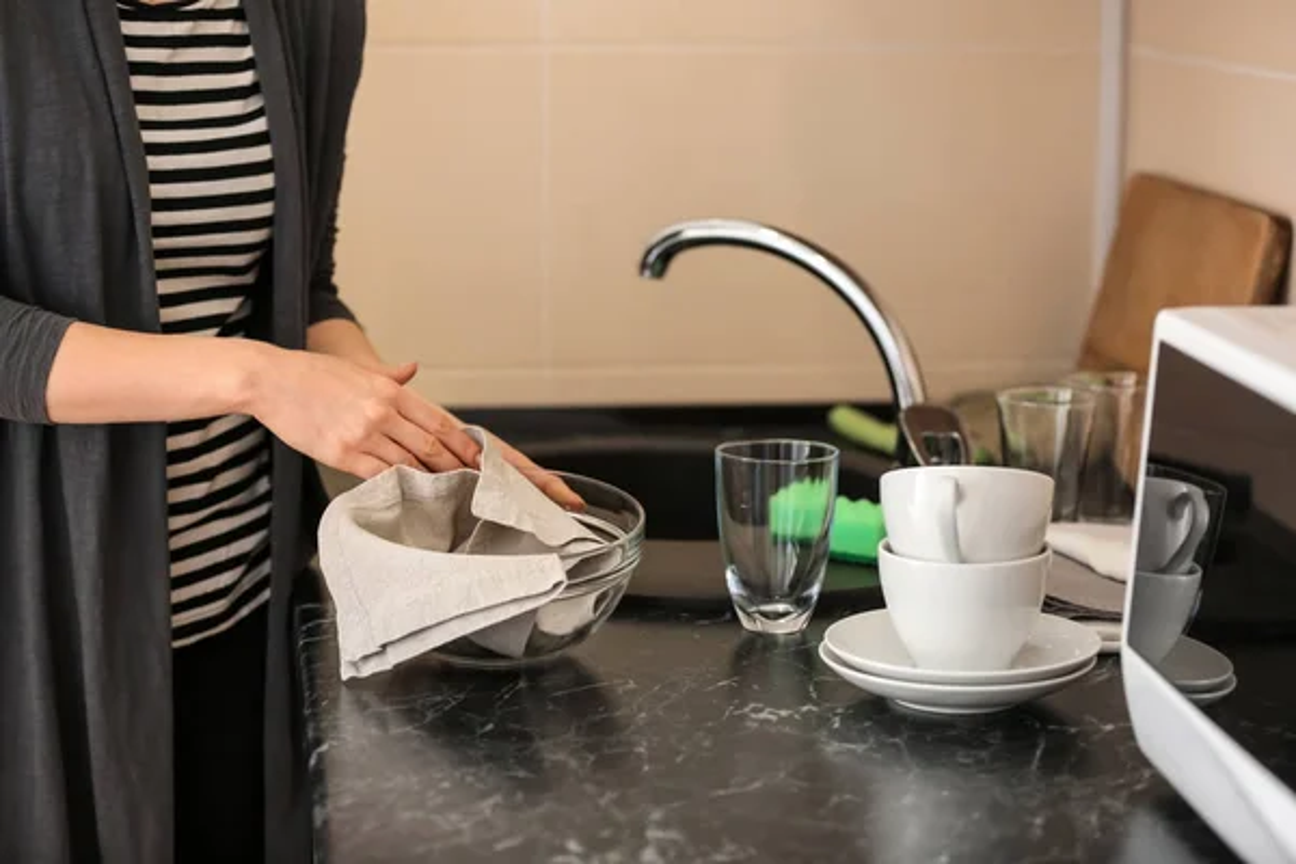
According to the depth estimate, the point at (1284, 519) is 1.42 m from the camera.
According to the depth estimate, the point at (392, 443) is 1.83 m from the camera.
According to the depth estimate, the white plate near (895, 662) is 1.69 m from the camera.
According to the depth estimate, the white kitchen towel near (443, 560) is 1.70 m from the camera.
